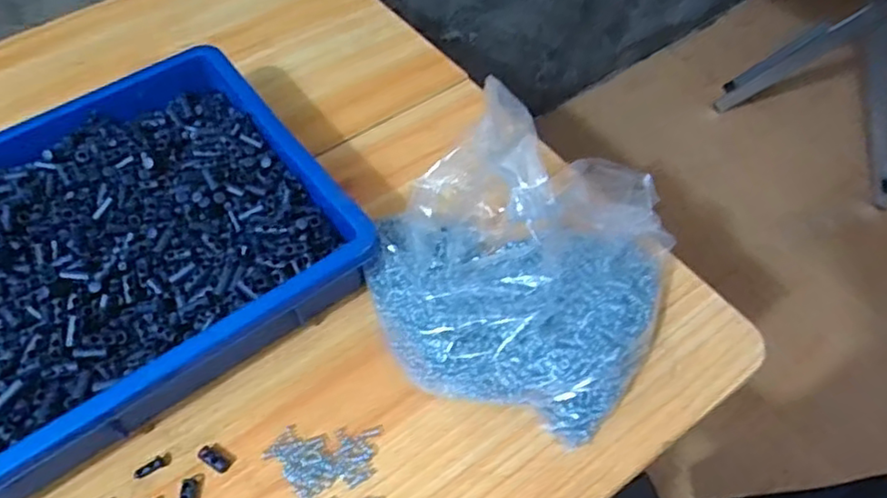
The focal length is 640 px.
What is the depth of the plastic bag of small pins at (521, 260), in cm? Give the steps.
Edge pixels: (604, 159), (452, 397)
Actual span ~ 17.5 cm
Apparent span = sqrt((604 - 452)**2 + (397 - 159)**2) = 282 px
Distance from the camera = focal length * actual span / apparent span = 640 * 17.5 / 282 = 39.7 cm
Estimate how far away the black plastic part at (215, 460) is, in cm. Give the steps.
Edge pixels: (201, 448), (229, 468)
Actual span ~ 2.0 cm
Apparent span = sqrt((229 - 201)**2 + (468 - 448)**2) = 34 px
Distance from the camera = focal length * actual span / apparent span = 640 * 2.0 / 34 = 37.6 cm
